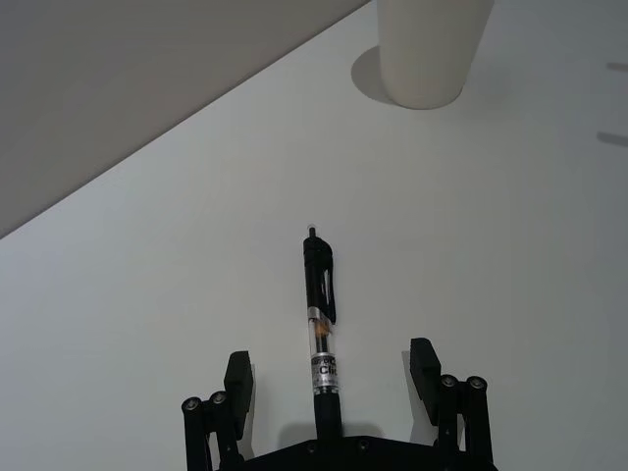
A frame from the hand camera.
Compute the depth of the pen near (323, 315) in camera coordinates. Give it in millimetres. Roughly is fine. Format: JSON
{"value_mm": 179}
Is the spot at (86, 212) or the spot at (530, 381) the nearer one? Format: JSON
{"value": "spot at (530, 381)"}
I need the actual distance from the spot at (522, 255) to the pen near (323, 315), not the on-screen one. Give it in millimetres. Roughly is fine. Format: JSON
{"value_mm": 112}
Which one's further back, the spot at (231, 415) or the spot at (473, 144)? Format: JSON
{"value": "spot at (473, 144)"}
In terms of depth, which comes first from the camera: the spot at (199, 314) or the spot at (289, 117)? Format: JSON
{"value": "spot at (199, 314)"}
